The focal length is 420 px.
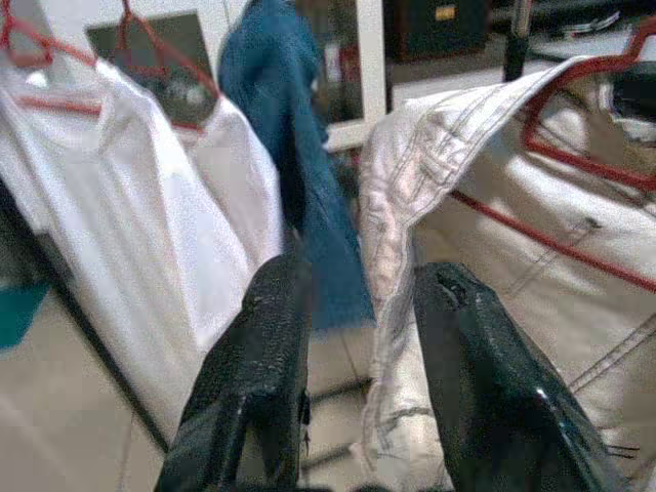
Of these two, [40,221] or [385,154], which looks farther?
[40,221]

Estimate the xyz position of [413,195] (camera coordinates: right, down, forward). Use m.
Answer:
(0.058, -0.037, 0.291)

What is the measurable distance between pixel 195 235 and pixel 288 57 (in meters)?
0.204

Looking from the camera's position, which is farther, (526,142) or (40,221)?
(40,221)

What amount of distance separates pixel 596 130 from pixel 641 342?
13.0 centimetres

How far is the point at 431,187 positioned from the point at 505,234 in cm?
7.3

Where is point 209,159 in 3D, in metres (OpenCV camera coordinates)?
(-0.130, -0.096, 0.450)

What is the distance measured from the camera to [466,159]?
250 millimetres

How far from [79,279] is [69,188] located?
0.113 m

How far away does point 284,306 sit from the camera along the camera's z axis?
75mm

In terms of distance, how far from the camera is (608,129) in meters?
0.246

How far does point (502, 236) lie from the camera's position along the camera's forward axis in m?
0.302

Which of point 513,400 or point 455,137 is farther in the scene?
point 455,137

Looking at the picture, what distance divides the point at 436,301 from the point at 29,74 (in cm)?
53.7

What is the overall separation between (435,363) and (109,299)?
0.554m

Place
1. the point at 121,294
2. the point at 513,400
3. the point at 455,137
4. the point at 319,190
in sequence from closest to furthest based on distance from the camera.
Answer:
the point at 513,400 → the point at 455,137 → the point at 319,190 → the point at 121,294

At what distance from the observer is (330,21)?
0.969 meters

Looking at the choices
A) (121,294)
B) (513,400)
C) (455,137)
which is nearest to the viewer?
(513,400)

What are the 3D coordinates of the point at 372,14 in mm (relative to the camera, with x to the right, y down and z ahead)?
(98, -540, 955)

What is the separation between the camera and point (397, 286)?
0.311 m

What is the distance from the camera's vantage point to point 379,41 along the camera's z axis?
0.989 metres

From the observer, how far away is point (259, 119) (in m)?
0.419

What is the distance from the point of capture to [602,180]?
25.0cm
